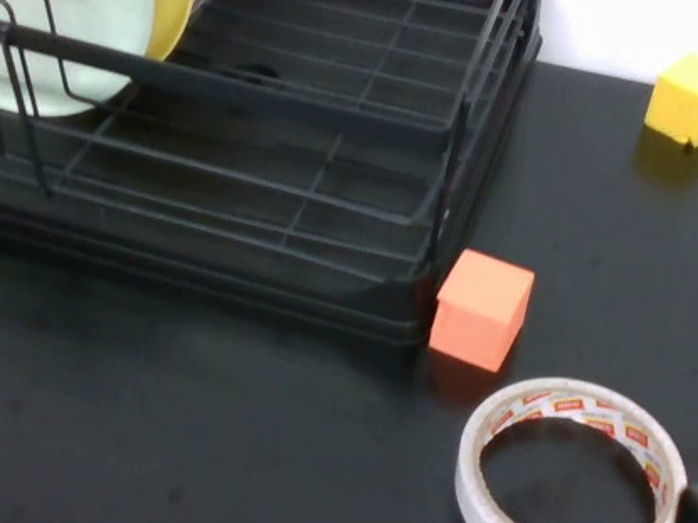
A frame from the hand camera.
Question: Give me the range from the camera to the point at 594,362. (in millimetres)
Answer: Around 512 mm.

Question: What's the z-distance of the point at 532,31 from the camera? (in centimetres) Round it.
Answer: Maybe 69 cm.

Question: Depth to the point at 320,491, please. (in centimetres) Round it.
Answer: Maybe 45 cm.

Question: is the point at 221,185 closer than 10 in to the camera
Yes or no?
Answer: No

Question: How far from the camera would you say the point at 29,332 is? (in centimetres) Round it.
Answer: I'd estimate 50 cm.

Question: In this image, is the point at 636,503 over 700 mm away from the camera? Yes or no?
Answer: No

